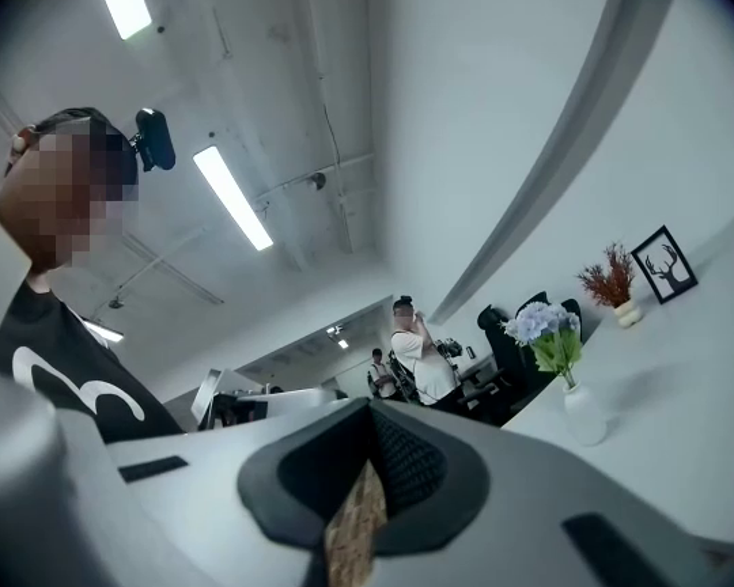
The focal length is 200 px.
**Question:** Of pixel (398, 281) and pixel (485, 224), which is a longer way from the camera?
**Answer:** pixel (398, 281)

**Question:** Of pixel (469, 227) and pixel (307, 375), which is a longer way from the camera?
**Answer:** pixel (307, 375)

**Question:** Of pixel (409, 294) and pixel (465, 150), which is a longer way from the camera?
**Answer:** pixel (409, 294)

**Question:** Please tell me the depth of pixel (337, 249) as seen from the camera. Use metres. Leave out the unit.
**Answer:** 3.54

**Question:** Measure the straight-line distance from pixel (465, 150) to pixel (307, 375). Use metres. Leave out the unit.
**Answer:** 4.90

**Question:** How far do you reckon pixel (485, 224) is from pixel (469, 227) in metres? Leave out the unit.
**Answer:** 0.16

